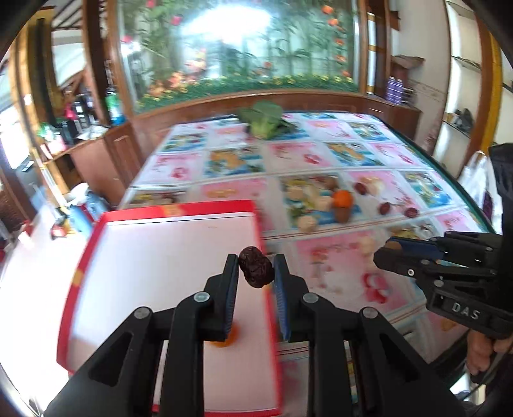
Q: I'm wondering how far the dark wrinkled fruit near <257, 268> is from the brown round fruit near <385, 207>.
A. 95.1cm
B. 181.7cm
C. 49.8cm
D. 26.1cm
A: D
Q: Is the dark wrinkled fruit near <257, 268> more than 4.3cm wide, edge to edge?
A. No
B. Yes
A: A
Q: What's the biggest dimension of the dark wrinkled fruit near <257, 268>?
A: 2.5cm
